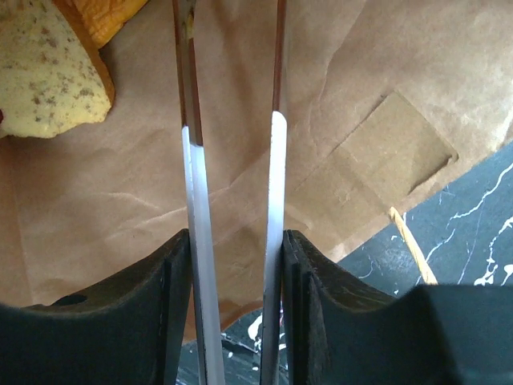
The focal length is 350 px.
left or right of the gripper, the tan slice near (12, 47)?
left
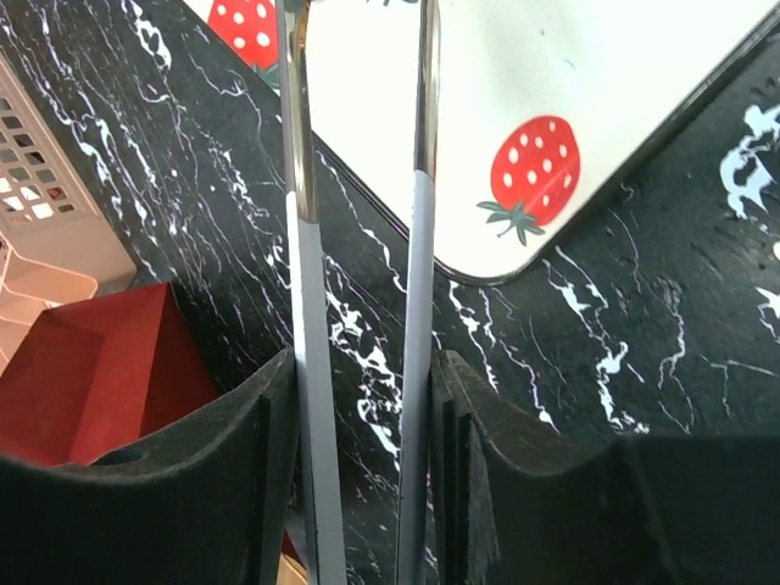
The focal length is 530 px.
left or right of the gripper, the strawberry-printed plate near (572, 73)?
right
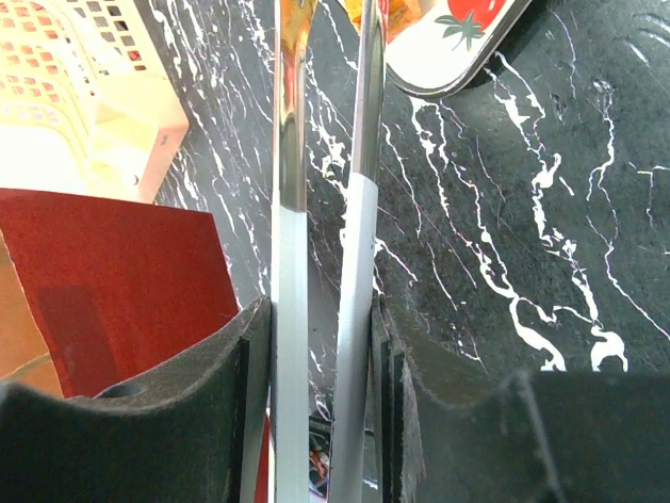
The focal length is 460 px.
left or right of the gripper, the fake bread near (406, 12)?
right
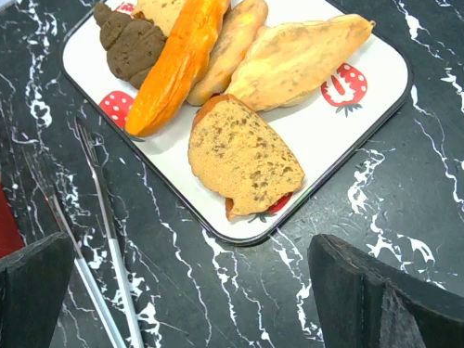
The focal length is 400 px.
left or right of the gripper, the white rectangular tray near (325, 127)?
right
